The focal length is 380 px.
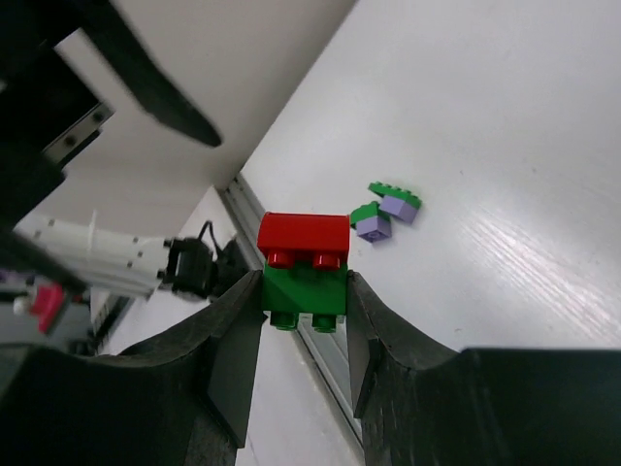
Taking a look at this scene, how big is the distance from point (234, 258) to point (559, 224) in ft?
1.684

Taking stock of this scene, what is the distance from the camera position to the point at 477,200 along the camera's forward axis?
415mm

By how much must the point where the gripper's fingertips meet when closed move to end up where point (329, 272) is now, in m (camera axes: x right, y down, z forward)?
(0.010, -0.004, -0.010)

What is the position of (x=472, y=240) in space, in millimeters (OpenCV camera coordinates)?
(163, 11, 405)

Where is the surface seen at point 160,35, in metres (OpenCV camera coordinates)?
(-0.276, -0.340, 0.658)

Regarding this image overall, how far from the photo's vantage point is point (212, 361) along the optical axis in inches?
2.98

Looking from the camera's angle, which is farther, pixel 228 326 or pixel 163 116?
pixel 163 116

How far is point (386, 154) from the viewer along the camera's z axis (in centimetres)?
53.2

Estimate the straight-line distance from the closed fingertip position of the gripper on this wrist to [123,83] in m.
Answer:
0.143

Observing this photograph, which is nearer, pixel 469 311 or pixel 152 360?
pixel 152 360

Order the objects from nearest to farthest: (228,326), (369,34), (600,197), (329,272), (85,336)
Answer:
(228,326) → (329,272) → (600,197) → (369,34) → (85,336)

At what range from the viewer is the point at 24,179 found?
0.631 feet

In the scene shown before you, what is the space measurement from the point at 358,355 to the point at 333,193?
19.42 inches

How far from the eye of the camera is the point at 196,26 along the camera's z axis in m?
0.673

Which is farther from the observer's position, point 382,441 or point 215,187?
point 215,187

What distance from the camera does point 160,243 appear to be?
54.1 centimetres

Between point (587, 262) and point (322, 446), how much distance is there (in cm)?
34.1

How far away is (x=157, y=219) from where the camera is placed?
2.765 feet

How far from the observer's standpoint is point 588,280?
32.2 centimetres

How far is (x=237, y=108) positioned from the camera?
30.78 inches

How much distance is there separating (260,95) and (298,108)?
0.110 m

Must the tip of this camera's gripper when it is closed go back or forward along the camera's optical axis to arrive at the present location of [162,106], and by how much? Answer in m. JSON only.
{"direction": "forward", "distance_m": 0.037}

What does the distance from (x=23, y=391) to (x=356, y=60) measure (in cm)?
69.8

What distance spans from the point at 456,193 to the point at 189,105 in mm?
340

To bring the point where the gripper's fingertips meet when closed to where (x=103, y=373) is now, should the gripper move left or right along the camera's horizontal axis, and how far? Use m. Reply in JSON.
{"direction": "left", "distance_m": 0.019}

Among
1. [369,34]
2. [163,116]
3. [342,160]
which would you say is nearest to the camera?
[163,116]

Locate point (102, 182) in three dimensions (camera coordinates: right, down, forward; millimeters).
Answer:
(-429, -95, 748)
